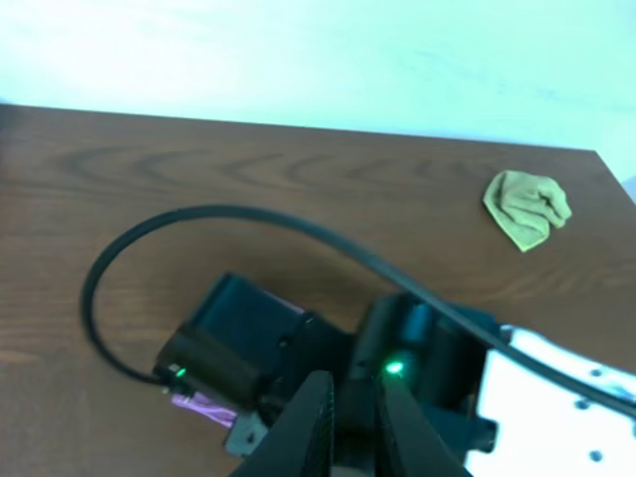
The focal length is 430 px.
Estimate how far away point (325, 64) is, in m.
0.654
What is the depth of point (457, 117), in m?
0.818
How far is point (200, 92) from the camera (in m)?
0.636
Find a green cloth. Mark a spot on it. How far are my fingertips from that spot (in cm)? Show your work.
Where the fingertips would meet: pixel (346, 391), depth ≈ 9.5 cm
Green cloth: pixel (525, 200), depth ≈ 73.0 cm
Ahead = object depth − fingertip depth = 73.0 − 9.5 = 63.5 cm
Right of the fingertips ≈ 29.8 cm
Down from the fingertips ≈ -9.9 cm
Distance = √(ahead² + right² + down²) = √(63.5² + 29.8² + (-9.9)²) = 70.8 cm
